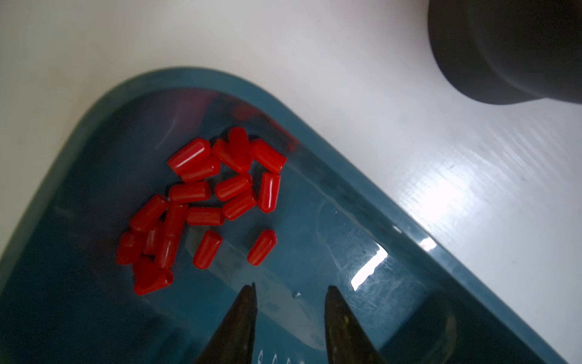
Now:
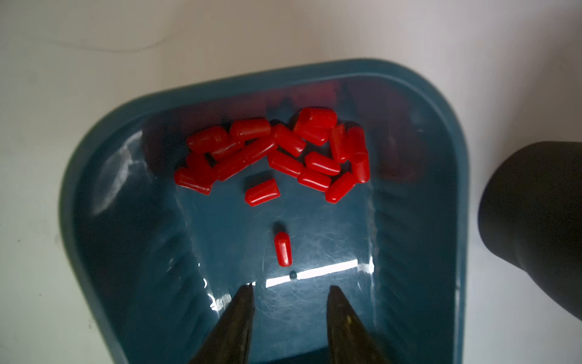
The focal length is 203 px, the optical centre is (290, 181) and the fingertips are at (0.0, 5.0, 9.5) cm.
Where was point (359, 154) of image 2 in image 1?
[252, 148]
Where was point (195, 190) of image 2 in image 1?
[157, 288]
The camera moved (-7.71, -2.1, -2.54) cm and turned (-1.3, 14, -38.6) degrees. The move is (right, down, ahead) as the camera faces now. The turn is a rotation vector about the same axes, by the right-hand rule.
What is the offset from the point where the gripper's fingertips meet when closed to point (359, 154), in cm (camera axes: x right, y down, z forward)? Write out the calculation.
Same point in image 1: (252, 148)
Lens distortion: small
Without the rotation = (252, 148) rotated by (1.3, -14, 38.6) degrees = (234, 107)
Parallax in x = 234 - 359 = -125 px
Pixels from centre = 234 - 290 = -56 px
Depth = (focal length × move right - pixels from centre × move ahead) / parallax = (203 × (-7.71) - (-56) × (-2.54)) / (-125) = (-1565.13 - 142.24) / (-125) = -1707.37 / (-125) = 13.7 cm
Right of the camera = (x - centre x) × depth / focal length = (359 - 290) × 13.7 / 203 = 4.7 cm
Down from the camera = (y - centre y) × depth / focal length = (154 - 181) × 13.7 / 203 = -1.8 cm
Offset = (right, down, depth) - fingertips = (4.7, -1.8, 13.7) - (0.0, 5.0, 9.5) = (4.7, -6.8, 4.2) cm
Is that point where the fingertips would close? no
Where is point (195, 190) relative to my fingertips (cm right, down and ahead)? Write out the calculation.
Same point in image 1: (157, 288)
Lens distortion: small
Without the rotation = (157, 288) rotated by (1.3, -14, 38.6) degrees = (23, 158)
Parallax in x = 23 - 195 = -172 px
Pixels from centre = 23 - 290 = -267 px
Depth = (focal length × move right - pixels from centre × move ahead) / parallax = (203 × (-7.71) - (-267) × (-2.54)) / (-172) = (-1565.13 - 678.18) / (-172) = -2243.31 / (-172) = 13.0 cm
Right of the camera = (x - centre x) × depth / focal length = (195 - 290) × 13.0 / 203 = -6.1 cm
Down from the camera = (y - centre y) × depth / focal length = (190 - 181) × 13.0 / 203 = 0.6 cm
Offset = (right, down, depth) - fingertips = (-6.1, 0.6, 13.0) - (0.0, 5.0, 9.5) = (-6.1, -4.4, 3.5) cm
Is that point where the fingertips would close? no
